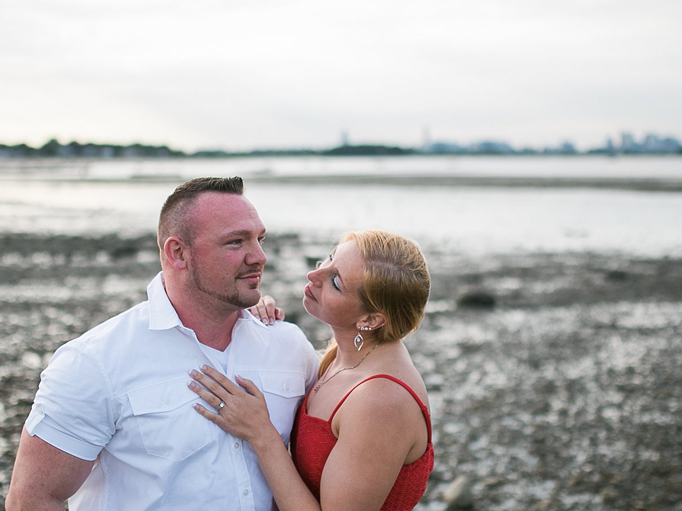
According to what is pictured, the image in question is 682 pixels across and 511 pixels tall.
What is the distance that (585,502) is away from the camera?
235 inches

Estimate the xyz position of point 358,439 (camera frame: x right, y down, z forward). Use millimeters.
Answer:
(64, 678, 2583)

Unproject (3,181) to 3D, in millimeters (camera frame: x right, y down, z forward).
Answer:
(-31999, -6985, 67318)

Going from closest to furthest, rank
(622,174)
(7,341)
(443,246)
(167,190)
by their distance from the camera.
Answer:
(7,341) < (443,246) < (167,190) < (622,174)

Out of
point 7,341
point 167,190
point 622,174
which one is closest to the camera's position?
point 7,341

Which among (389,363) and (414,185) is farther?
(414,185)

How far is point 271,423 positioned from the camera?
107 inches

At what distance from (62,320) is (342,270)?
1019 cm

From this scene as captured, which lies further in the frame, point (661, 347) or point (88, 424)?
point (661, 347)

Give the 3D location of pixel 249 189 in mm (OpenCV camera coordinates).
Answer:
(-7052, -5046, 54869)

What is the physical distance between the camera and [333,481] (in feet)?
8.44

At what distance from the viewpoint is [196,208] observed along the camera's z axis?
282 centimetres

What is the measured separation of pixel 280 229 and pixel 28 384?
18857 mm

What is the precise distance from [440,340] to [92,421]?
8960 millimetres

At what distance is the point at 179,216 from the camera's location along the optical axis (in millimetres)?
2829

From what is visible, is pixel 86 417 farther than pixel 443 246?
No

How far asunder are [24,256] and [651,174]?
229 feet

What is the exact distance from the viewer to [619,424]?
25.2 ft

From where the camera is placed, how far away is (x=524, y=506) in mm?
5911

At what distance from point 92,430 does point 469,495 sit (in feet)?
13.6

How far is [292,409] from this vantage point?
3.00 m

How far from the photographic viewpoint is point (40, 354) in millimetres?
9932

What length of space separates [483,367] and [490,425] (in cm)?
217
